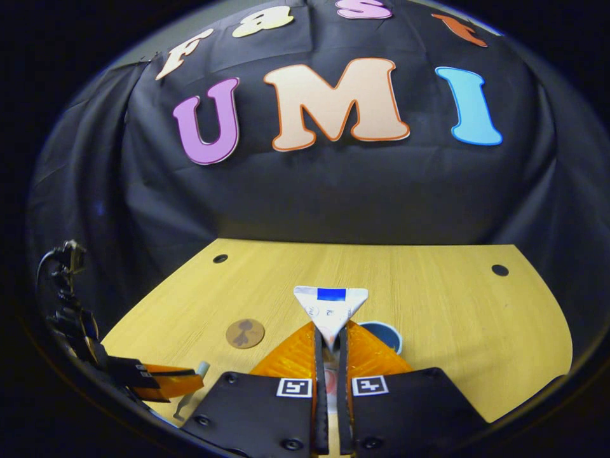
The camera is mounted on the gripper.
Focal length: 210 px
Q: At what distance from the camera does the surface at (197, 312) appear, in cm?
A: It's roughly 41.4 centimetres from the lens.
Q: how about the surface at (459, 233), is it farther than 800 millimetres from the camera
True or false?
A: false
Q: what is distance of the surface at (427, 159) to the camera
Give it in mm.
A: Roughly 413 millimetres.
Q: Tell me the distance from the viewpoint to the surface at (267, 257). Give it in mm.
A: Around 603 millimetres.
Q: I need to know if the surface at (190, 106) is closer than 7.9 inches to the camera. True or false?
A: false
